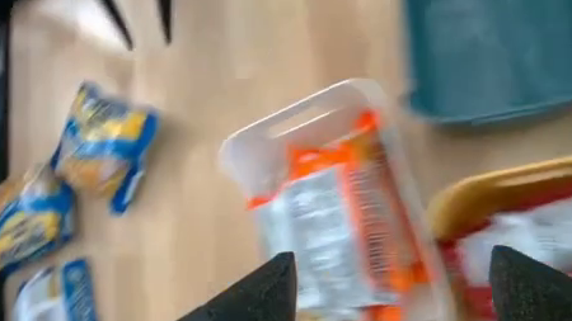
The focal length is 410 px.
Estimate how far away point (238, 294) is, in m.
0.079
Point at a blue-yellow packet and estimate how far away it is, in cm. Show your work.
Pixel: (111, 128)
Endpoints: (85, 191), (123, 102)
Apparent size = √((123 − 85)² + (191 − 102)²) = 97 px
Actual size ≈ 11.3 cm
Distance = focal length × actual size ÷ apparent size = 410 × 11.3 ÷ 97 = 47.8 cm
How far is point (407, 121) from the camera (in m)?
0.388
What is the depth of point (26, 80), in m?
0.592
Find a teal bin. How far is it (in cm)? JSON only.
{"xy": [523, 46], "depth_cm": 36.1}
